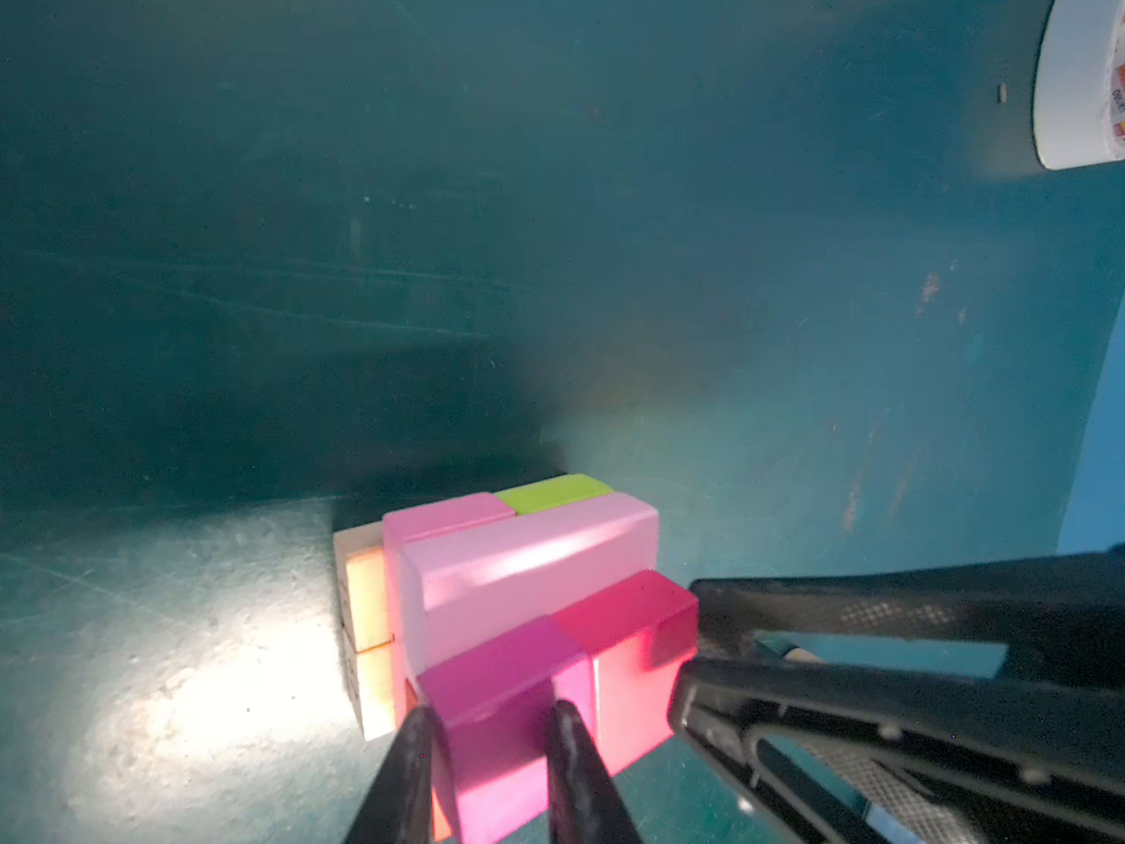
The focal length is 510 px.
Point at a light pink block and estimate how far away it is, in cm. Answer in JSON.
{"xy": [494, 575], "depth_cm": 10.4}
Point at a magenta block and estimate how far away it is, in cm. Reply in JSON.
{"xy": [494, 689], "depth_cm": 9.3}
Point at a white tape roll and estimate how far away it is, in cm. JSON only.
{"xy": [1078, 73], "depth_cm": 23.9}
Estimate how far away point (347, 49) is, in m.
0.111
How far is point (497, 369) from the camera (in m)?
0.144
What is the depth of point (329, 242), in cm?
11.7
